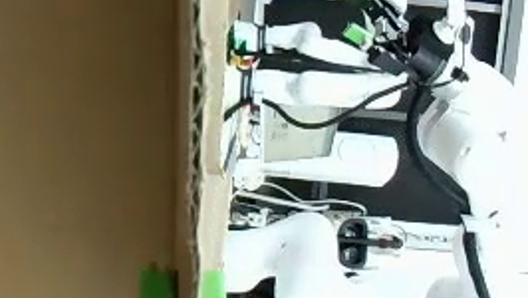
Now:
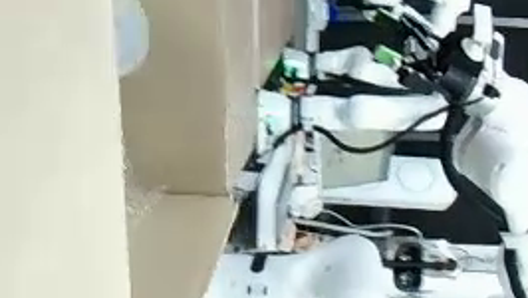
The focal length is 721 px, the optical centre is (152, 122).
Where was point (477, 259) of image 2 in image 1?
[415, 236]
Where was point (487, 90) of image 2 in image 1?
[456, 73]
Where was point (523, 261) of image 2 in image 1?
[481, 244]
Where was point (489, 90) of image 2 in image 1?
[458, 73]
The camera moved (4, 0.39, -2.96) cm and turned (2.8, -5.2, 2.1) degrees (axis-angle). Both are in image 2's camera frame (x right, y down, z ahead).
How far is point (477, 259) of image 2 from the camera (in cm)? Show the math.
Same point in image 1: (415, 236)
Lens distortion: too large to triangulate
Estimated depth ~ 510.1 cm
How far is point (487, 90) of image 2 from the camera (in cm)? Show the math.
Same point in image 1: (456, 73)
Lens distortion: too large to triangulate
Estimated depth ~ 102.0 cm
